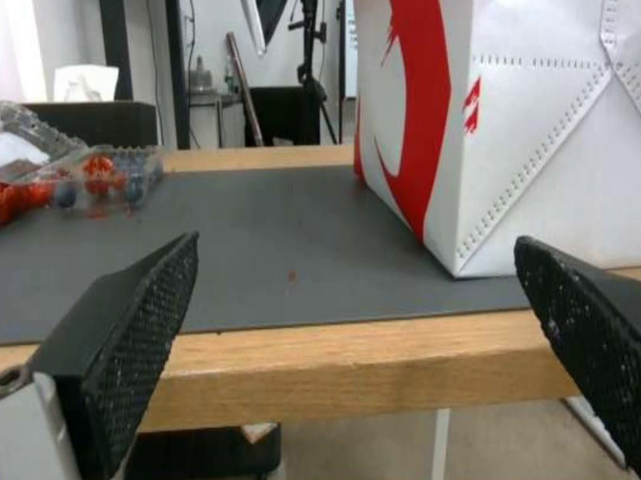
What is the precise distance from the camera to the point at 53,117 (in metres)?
0.66

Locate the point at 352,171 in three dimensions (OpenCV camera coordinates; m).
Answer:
(0.047, -0.075, 0.546)

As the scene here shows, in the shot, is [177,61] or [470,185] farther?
[177,61]

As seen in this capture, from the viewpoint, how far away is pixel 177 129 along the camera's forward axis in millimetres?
1398

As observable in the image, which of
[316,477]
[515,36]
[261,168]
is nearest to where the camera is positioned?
[515,36]

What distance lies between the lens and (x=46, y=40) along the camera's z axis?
759 mm

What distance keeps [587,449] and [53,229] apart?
1.52 m

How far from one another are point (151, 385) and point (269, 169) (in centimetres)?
49.1

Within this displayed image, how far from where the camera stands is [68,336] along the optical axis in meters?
0.08

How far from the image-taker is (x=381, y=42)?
0.31m

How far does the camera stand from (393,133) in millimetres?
305

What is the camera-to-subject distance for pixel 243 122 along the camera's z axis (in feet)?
8.55

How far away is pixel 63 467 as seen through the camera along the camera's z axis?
2.47 inches

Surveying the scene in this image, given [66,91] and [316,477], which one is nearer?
[66,91]

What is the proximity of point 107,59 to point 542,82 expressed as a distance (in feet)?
3.10

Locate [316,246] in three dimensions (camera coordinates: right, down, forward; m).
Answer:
(-0.003, 0.003, 0.296)

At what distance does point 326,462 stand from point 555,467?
0.71m

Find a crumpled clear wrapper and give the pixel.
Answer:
(41,168)
